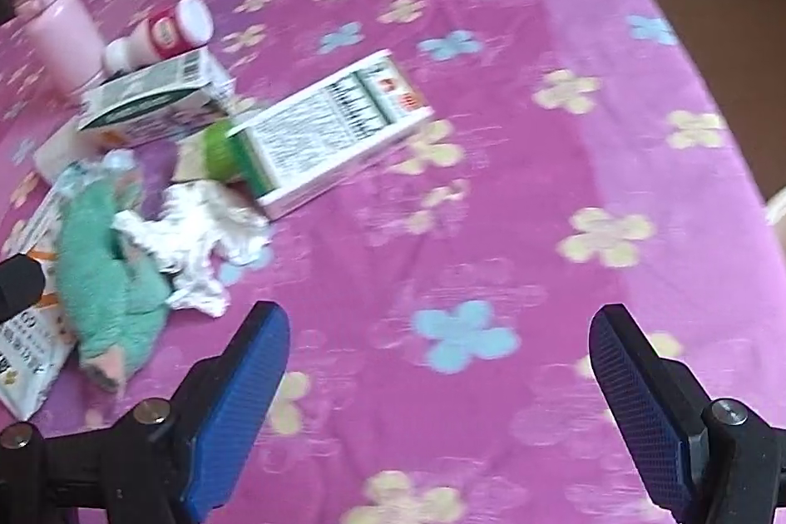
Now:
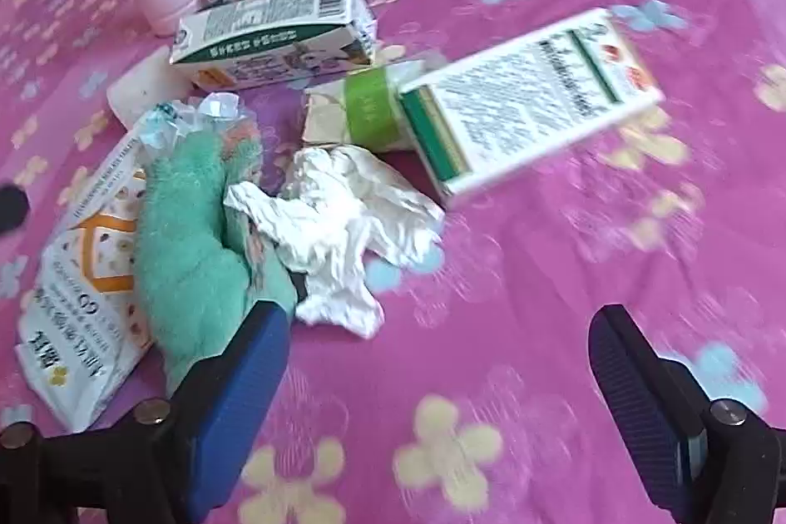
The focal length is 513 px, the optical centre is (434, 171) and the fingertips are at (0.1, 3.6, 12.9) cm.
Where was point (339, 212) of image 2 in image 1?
[195, 228]
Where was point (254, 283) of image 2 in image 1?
[134, 280]
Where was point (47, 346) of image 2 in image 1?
[1, 357]
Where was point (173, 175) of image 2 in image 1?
[79, 212]
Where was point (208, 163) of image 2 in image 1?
[105, 202]
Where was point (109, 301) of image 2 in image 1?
[43, 314]
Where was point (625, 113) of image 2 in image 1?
[398, 131]
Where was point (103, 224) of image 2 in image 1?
[36, 258]
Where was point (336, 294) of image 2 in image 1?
[196, 288]
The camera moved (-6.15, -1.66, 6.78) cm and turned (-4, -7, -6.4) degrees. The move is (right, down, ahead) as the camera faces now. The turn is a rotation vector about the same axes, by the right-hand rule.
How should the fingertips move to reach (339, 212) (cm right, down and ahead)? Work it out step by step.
In image 1: (195, 228)
Lens distortion: too large to triangulate
Depth: about 19.9 cm
Right of the camera = (x - centre x) * depth / focal length = (339 - 434) * 19.9 / 513 = -3.7 cm
Down from the camera = (y - centre y) * depth / focal length = (212 - 171) * 19.9 / 513 = 1.6 cm
From the fingertips = (right, down, depth) - fingertips = (-3.7, 1.6, 19.9) - (0.1, 3.6, 12.9) = (-3.8, -2.0, 7.0) cm
Is that point where the fingertips would close? no
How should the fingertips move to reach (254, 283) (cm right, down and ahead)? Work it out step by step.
In image 1: (134, 280)
Lens distortion: too large to triangulate
Depth: about 16.9 cm
Right of the camera: about -6.3 cm
Down from the camera: about 3.9 cm
From the fingertips = (right, down, depth) - fingertips = (-6.3, 3.9, 16.9) - (0.1, 3.6, 12.9) = (-6.4, 0.3, 4.0) cm
Is that point where the fingertips would close? no
